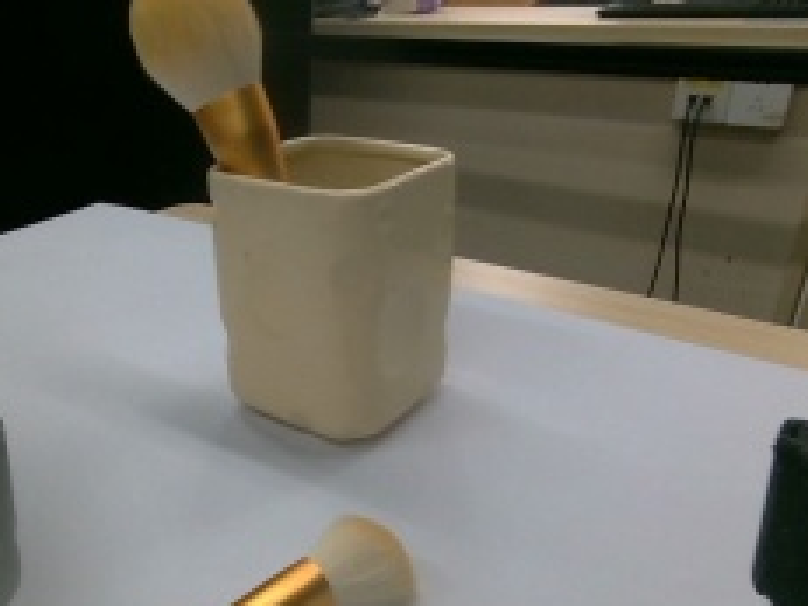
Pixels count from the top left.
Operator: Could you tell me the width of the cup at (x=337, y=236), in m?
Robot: The cup at (x=337, y=236): about 0.097 m.
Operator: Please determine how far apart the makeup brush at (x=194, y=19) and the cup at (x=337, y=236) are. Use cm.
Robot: 9.2 cm or so.
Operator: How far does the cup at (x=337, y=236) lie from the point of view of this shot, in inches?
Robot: Estimated at 10.6 in.
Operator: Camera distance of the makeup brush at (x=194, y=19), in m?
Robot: Maybe 0.267 m.
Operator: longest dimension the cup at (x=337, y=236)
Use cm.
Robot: My estimate is 13.7 cm.
